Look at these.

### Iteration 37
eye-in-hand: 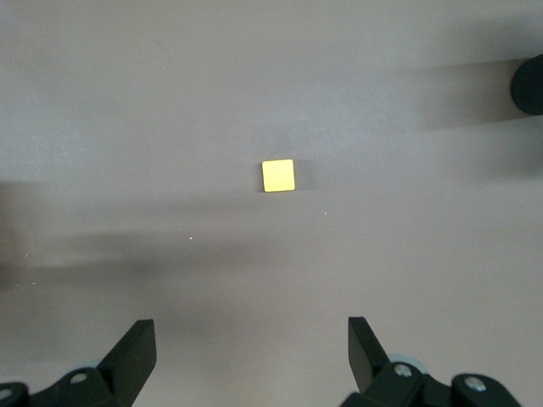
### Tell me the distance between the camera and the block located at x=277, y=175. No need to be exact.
Approximately 531 mm


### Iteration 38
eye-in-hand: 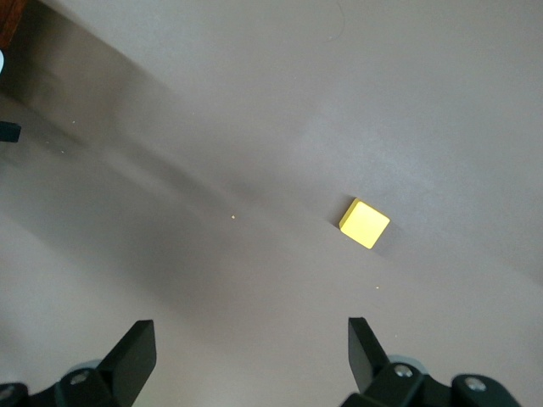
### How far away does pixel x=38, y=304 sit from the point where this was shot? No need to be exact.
Approximately 585 mm


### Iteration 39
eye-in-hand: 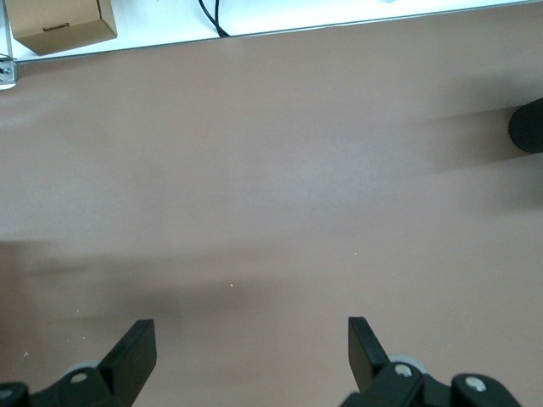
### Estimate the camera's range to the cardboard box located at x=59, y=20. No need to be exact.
Approximately 574 mm

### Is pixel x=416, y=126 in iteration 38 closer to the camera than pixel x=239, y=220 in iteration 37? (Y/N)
Y

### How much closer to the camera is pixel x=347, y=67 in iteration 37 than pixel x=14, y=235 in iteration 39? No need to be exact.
108 mm

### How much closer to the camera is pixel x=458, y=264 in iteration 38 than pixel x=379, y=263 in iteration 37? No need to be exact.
117 mm

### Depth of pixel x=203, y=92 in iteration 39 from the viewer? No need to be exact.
Approximately 640 mm

